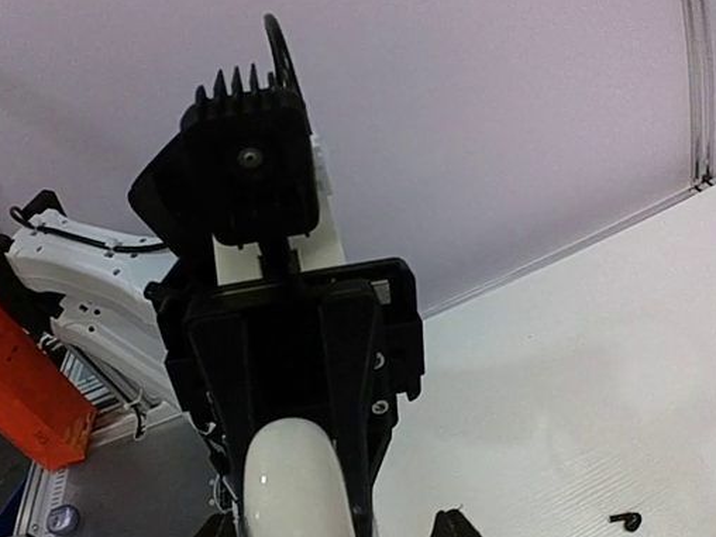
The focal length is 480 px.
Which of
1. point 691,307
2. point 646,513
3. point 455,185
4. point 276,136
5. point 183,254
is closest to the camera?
point 276,136

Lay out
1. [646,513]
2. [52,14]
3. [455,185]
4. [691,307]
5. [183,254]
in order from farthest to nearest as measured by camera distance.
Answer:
[455,185] > [691,307] > [52,14] > [646,513] > [183,254]

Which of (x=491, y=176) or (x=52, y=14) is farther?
(x=491, y=176)

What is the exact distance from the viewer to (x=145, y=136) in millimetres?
504

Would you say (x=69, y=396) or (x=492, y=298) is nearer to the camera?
(x=492, y=298)

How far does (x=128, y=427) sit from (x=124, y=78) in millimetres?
537

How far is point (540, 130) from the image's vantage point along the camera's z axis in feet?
1.98

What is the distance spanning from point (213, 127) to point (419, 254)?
1.849 ft

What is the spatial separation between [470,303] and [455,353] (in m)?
0.08

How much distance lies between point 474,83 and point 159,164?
1.470 ft

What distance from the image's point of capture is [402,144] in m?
0.58

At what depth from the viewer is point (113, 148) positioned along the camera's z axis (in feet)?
1.65

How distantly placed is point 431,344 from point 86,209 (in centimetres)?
47.5

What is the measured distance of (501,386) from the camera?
525 mm

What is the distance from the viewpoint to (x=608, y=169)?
658 millimetres

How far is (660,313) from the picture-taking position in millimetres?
506

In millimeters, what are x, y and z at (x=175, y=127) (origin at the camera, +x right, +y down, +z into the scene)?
(-206, -162, 505)

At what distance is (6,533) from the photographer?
24.34 inches

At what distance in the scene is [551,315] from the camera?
1.882 ft

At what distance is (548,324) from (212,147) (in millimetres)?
527

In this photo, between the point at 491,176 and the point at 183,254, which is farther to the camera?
the point at 491,176

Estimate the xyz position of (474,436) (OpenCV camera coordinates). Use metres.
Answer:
(0.127, 0.180, 0.489)

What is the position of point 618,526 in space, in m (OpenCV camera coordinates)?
(0.242, 0.231, 0.352)
